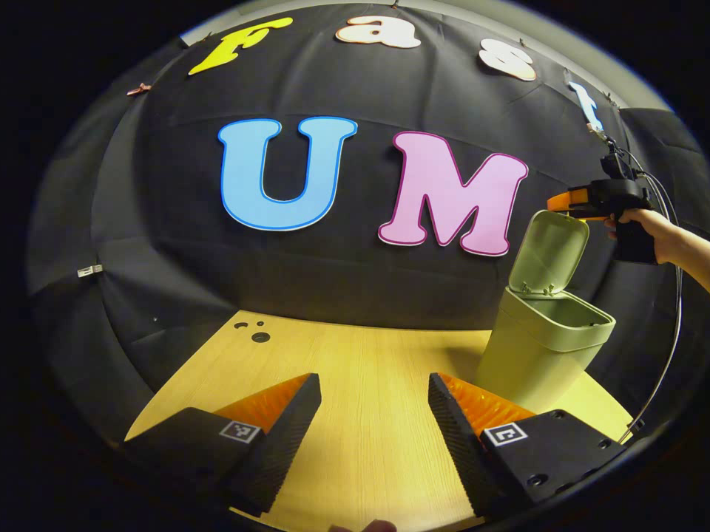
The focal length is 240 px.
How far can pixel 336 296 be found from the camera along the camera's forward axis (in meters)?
0.63

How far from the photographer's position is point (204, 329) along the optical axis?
2.127ft

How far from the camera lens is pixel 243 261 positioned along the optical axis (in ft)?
1.93

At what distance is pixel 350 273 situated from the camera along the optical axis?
597 mm

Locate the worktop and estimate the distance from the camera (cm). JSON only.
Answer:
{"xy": [359, 370], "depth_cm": 51.8}

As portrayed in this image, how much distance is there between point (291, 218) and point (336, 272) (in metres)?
0.19

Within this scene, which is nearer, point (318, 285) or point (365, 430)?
point (365, 430)

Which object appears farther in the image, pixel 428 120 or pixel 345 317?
pixel 345 317

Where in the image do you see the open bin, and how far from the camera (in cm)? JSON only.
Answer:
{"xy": [541, 346], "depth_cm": 26.4}

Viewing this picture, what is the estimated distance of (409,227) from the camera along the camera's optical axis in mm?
536

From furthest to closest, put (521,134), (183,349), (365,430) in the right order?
1. (183,349)
2. (521,134)
3. (365,430)

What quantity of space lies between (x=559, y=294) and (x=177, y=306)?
3.601ft

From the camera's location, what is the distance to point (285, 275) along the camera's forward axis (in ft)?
1.99

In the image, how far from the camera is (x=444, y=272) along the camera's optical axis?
583mm

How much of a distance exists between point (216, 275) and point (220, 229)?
161 millimetres

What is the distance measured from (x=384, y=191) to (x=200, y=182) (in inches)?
18.68

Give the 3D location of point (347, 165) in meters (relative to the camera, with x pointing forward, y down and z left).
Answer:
(0.486, -0.254, 0.020)

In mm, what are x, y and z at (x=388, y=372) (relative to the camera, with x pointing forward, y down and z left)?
(513, 292, -77)

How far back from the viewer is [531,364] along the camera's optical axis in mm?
280
